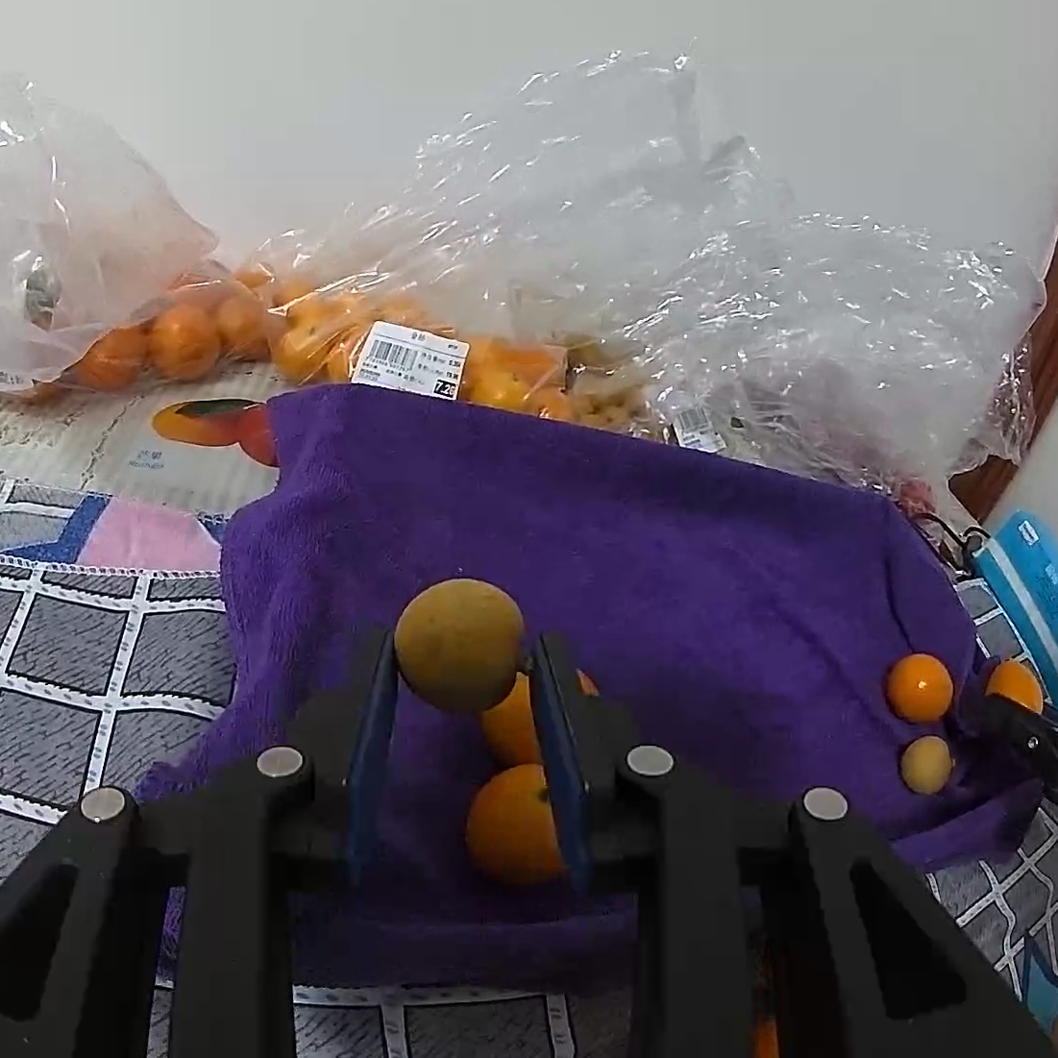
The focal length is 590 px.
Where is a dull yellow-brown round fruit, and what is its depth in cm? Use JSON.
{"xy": [460, 643], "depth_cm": 10.6}
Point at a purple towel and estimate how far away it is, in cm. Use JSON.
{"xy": [616, 544], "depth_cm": 25.5}
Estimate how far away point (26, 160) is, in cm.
14.1
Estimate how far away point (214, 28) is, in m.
0.245
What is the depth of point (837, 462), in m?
0.314
